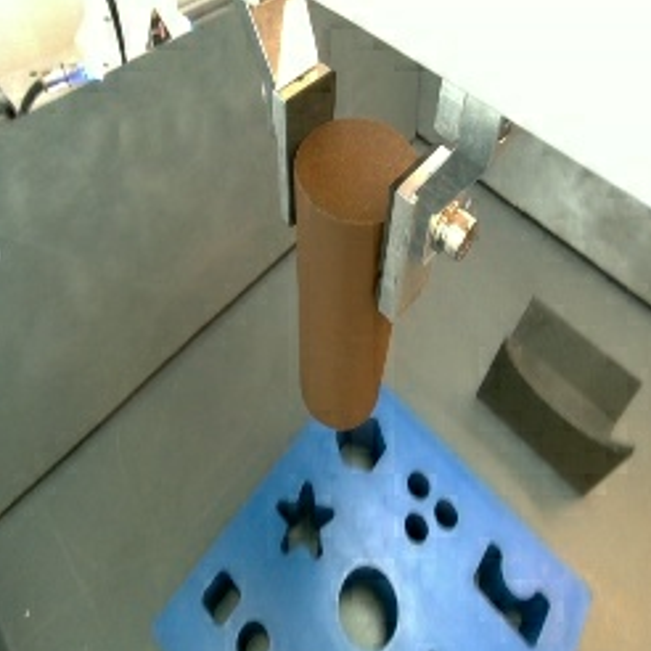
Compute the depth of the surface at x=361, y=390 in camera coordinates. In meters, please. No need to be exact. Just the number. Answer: 0.18
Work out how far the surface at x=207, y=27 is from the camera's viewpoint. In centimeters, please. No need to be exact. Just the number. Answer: 38
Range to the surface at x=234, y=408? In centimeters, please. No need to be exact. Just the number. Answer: 42
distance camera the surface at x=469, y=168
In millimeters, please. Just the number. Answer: 103
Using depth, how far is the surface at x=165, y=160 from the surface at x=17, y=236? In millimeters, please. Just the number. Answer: 135
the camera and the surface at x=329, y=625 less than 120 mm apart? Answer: no
